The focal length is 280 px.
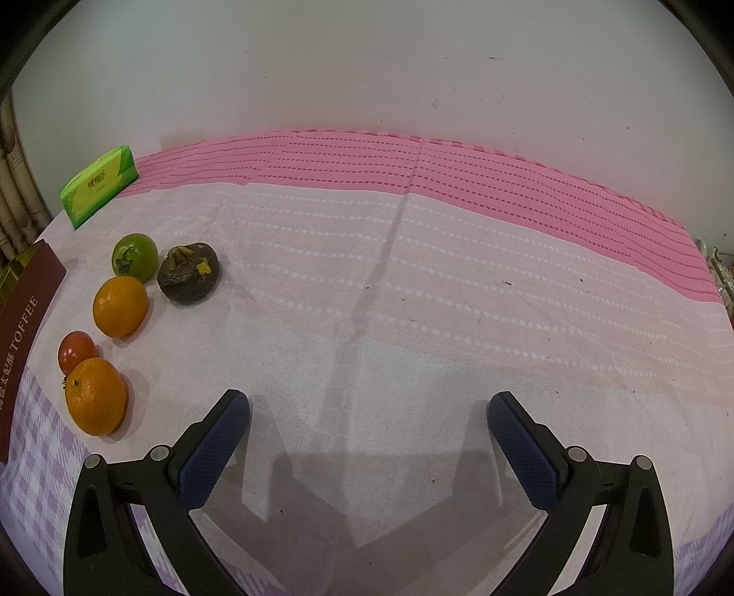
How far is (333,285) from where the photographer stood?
0.499ft

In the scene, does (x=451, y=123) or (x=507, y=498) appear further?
(x=451, y=123)

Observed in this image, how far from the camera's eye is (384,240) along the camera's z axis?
17.4cm

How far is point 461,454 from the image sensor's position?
0.326ft

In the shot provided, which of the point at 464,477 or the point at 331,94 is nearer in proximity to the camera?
the point at 464,477

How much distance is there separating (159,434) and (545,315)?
214mm

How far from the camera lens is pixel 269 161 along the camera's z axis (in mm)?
258

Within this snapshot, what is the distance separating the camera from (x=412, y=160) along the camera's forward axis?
0.250 m

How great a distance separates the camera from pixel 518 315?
0.141m

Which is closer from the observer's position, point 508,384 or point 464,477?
point 464,477

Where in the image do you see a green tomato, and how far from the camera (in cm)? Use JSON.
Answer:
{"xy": [134, 257], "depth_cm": 13.6}

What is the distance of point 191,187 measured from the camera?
236 millimetres

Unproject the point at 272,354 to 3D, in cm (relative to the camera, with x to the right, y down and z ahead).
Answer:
(-4.5, 2.0, 12.7)

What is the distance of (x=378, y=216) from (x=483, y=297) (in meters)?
0.092

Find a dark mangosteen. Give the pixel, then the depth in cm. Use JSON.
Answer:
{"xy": [188, 273], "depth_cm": 13.4}

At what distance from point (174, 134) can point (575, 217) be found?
58.4 cm

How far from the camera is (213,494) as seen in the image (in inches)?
3.37

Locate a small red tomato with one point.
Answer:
(76, 351)

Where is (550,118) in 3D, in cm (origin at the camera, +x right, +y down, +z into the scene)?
(21.8, -23.0, 22.4)

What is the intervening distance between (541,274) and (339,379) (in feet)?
0.472
